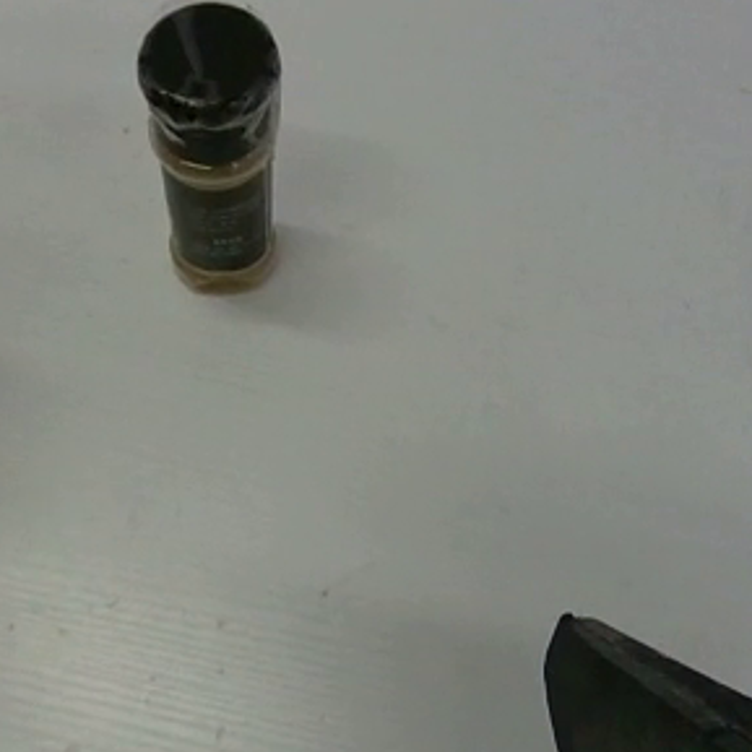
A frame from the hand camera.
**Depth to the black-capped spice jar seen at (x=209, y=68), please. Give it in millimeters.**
Approx. 285 millimeters

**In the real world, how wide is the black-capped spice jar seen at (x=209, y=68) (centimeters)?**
Approx. 3.6 centimeters

